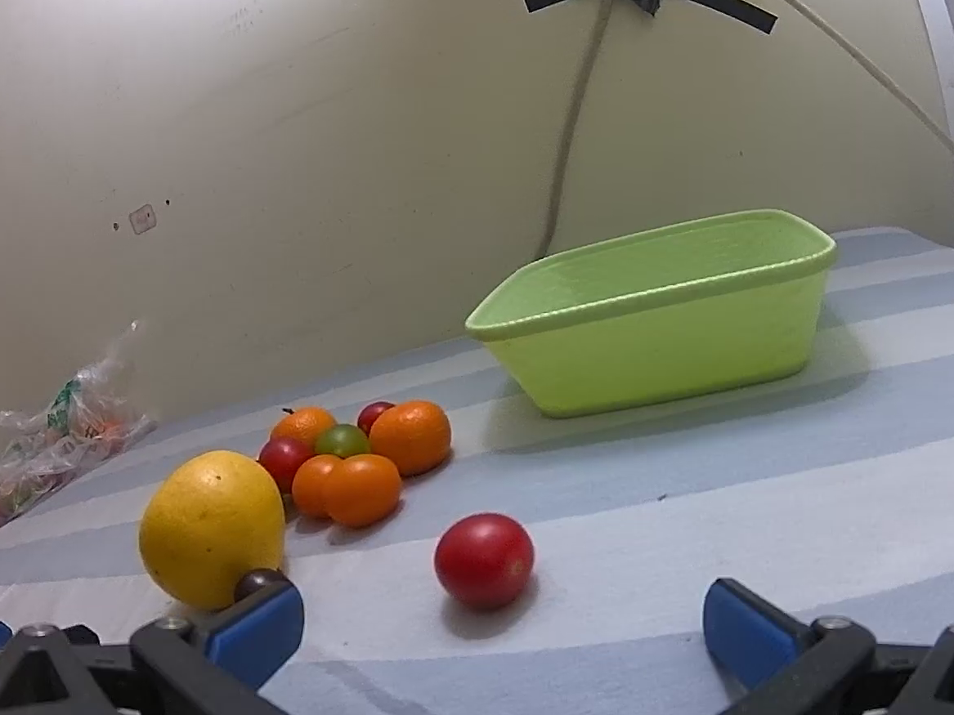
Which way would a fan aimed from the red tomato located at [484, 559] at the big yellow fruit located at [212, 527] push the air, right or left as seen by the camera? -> left
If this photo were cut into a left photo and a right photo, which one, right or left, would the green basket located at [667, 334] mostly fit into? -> right
